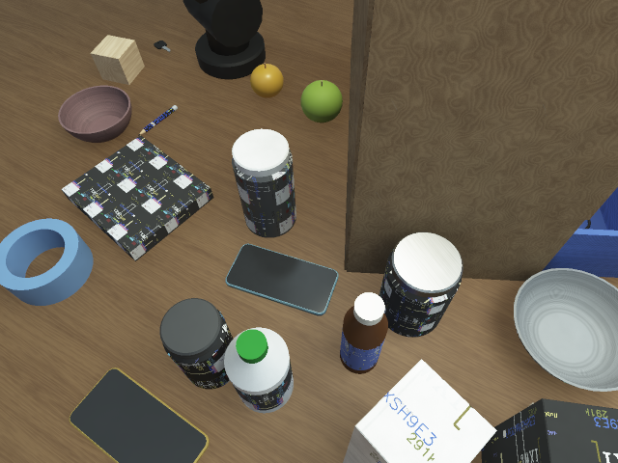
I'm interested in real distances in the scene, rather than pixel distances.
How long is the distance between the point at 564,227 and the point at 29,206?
75.3 centimetres

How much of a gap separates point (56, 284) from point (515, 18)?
1.934ft

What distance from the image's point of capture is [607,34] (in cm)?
32.2

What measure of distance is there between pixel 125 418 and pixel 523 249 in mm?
516

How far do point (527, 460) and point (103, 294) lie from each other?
53.7cm

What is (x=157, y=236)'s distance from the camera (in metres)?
0.662

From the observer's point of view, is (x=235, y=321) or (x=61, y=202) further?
(x=61, y=202)

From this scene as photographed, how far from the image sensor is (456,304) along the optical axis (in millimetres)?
609

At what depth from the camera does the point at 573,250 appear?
57.2 cm

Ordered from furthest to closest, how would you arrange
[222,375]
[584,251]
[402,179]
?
[584,251]
[222,375]
[402,179]

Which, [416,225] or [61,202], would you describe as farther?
[61,202]

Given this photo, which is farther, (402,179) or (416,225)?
(416,225)

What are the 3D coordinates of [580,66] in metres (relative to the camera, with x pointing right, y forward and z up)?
(0.205, 0.344, 0.125)

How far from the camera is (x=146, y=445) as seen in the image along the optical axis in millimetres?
514

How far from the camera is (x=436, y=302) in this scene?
19.43 inches

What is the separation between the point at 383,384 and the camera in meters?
0.554

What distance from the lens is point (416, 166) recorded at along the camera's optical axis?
1.473 feet

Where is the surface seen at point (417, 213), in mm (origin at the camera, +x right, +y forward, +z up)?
(122, 514, 20)

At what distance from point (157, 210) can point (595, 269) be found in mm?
612

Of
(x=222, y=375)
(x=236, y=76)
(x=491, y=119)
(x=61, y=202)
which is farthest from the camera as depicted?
(x=236, y=76)

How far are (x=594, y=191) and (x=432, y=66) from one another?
0.238 metres

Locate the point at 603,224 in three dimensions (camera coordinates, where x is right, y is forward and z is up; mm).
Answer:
(428, 665, 11)

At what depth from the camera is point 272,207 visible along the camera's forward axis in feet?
1.992
